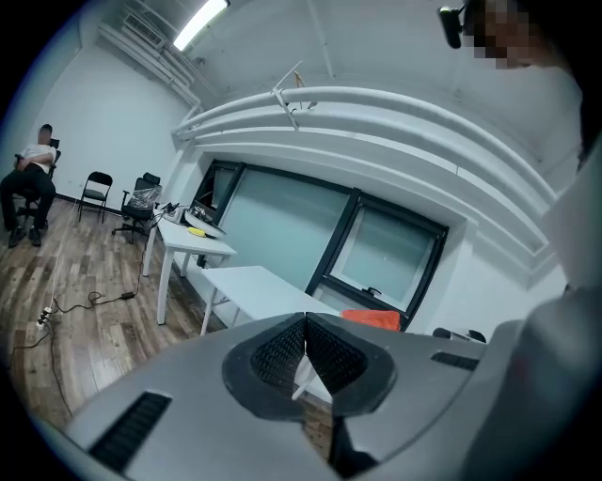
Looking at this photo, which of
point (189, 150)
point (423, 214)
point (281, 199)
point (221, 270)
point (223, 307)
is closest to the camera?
point (221, 270)

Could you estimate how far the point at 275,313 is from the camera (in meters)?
0.670

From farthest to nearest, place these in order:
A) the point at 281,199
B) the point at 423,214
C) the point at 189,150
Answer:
the point at 189,150
the point at 281,199
the point at 423,214

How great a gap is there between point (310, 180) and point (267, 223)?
0.710 meters

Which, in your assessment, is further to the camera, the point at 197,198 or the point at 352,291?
the point at 197,198

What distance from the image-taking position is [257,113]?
1104 millimetres

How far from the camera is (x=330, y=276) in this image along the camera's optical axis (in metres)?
1.288

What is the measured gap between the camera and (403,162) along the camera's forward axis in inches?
35.89

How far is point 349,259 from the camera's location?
4.283 ft

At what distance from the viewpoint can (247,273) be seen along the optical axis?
3.191 feet

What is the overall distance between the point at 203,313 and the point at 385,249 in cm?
192.8

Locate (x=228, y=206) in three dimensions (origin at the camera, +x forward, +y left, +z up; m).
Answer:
(1.964, 1.124, 0.531)

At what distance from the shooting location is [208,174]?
7.480ft

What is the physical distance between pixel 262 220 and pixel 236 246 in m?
0.520

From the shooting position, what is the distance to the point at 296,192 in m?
1.606

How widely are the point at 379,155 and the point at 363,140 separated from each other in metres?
0.187

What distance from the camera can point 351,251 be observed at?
1.309 m

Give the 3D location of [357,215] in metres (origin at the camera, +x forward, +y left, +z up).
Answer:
(1.315, -0.534, 0.251)

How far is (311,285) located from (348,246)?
50.4 cm

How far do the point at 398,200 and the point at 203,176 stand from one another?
3079mm

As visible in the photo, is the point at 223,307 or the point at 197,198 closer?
the point at 223,307

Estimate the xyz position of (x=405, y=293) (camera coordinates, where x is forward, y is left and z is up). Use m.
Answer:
(1.076, -0.929, -0.473)

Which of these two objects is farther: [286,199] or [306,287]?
[286,199]
